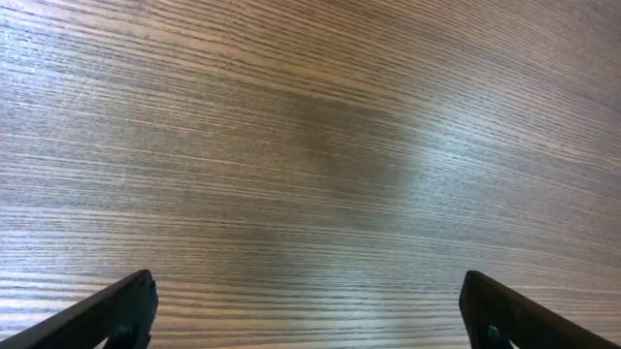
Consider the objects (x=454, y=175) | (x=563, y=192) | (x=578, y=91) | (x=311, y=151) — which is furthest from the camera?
(x=563, y=192)

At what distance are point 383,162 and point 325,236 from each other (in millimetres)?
62

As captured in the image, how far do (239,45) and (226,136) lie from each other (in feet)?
0.161

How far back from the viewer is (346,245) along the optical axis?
215 mm

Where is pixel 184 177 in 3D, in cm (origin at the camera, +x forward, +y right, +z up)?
(17.3, -7.0, -0.1)

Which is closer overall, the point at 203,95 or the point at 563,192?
the point at 203,95

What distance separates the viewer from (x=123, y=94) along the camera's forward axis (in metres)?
0.156

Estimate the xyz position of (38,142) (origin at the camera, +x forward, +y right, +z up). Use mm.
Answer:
(149, -131, 15)

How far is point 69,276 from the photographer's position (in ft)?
0.543

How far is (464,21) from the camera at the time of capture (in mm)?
207

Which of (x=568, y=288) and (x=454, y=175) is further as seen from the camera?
(x=568, y=288)

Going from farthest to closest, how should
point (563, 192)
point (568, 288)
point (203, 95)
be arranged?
point (568, 288) > point (563, 192) > point (203, 95)

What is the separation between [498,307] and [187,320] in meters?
0.176

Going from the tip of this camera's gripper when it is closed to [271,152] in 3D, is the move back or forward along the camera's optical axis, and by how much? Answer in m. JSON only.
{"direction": "forward", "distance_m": 0.090}

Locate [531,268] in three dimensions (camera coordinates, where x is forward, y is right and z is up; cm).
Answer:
(28.2, 19.8, -8.4)

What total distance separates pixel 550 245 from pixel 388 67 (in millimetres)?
232

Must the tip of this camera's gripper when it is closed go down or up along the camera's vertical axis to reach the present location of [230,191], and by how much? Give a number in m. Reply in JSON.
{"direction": "up", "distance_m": 0.024}

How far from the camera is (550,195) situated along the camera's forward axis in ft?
0.881

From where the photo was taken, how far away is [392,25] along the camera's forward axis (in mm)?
192

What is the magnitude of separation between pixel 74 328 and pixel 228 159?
0.121 m

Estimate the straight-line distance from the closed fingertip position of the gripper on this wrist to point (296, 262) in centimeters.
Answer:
11.3

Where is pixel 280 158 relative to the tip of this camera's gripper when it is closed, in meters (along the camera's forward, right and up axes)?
(0.092, -0.017, 0.044)

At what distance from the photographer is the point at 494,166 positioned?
241 millimetres

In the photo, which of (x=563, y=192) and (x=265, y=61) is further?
(x=563, y=192)

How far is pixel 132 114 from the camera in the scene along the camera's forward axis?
0.159 metres

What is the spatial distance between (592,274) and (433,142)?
0.251 metres

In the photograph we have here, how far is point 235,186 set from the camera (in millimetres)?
183
